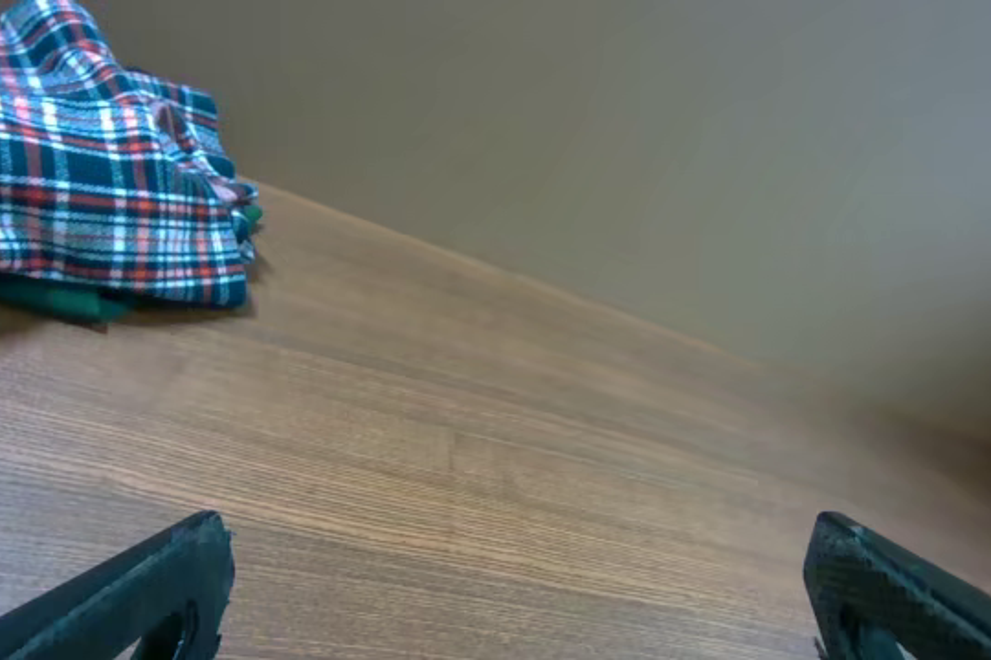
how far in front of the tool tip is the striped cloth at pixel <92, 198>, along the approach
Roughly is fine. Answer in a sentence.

In the pointing direction, the distance still to close between the jaws and the striped cloth at pixel <92, 198> is 24 cm.

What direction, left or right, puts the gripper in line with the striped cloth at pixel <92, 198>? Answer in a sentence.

To line up with the striped cloth at pixel <92, 198>, the gripper must shift left.

